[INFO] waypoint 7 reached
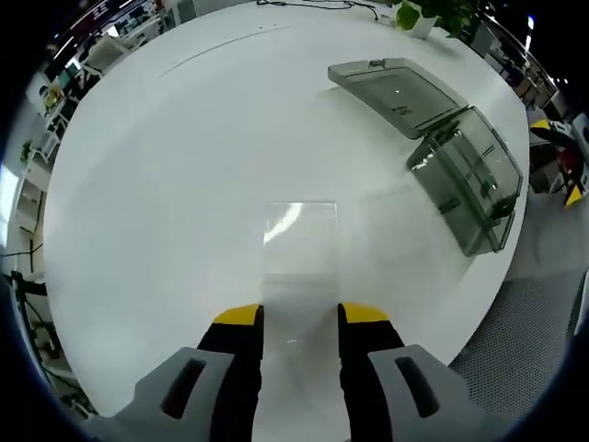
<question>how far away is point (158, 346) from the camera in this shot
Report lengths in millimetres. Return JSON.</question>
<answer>{"value_mm": 109}</answer>
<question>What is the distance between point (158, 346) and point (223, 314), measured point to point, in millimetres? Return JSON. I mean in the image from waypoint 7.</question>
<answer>{"value_mm": 104}</answer>
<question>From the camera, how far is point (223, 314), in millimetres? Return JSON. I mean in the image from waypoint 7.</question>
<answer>{"value_mm": 89}</answer>
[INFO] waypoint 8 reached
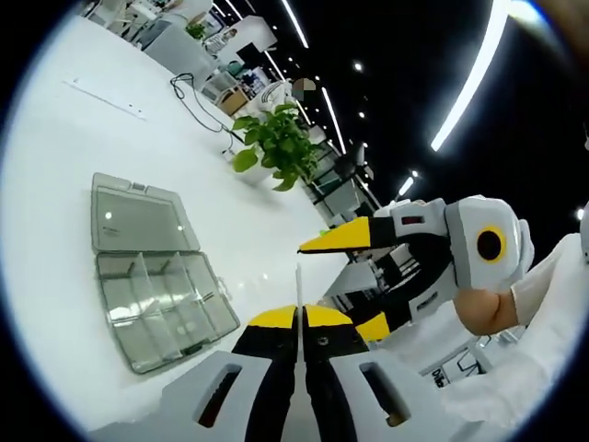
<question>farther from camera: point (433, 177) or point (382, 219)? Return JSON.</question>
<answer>{"value": "point (433, 177)"}</answer>
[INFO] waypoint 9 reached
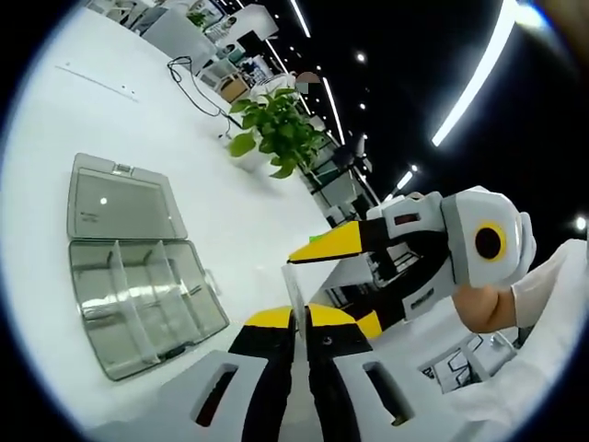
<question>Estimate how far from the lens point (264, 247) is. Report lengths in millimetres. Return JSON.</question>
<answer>{"value_mm": 485}</answer>
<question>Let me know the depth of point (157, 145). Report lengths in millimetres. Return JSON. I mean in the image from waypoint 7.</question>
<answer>{"value_mm": 165}</answer>
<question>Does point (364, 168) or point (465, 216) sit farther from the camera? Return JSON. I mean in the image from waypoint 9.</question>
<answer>{"value": "point (364, 168)"}</answer>
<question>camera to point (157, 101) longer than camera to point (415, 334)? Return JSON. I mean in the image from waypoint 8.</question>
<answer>{"value": false}</answer>
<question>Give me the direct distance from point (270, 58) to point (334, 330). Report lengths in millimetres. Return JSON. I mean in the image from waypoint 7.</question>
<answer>{"value_mm": 335}</answer>
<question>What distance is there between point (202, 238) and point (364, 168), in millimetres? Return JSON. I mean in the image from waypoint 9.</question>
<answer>{"value_mm": 5806}</answer>
